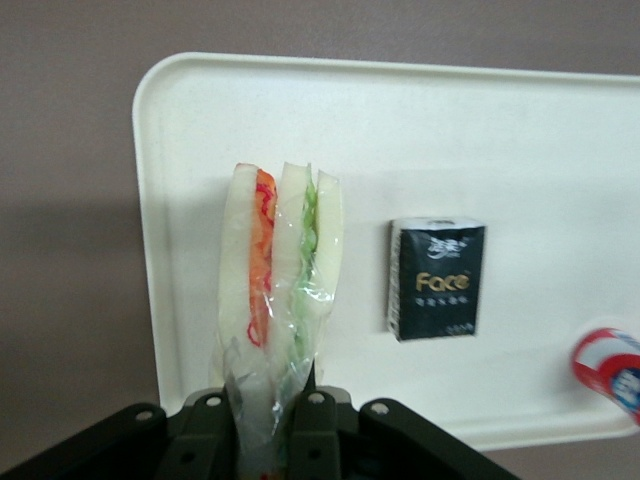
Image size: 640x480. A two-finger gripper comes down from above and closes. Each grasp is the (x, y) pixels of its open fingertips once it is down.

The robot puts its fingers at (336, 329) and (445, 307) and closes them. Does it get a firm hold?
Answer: No

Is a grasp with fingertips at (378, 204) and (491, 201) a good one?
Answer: No

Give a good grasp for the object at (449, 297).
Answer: [[375, 279], [484, 274]]

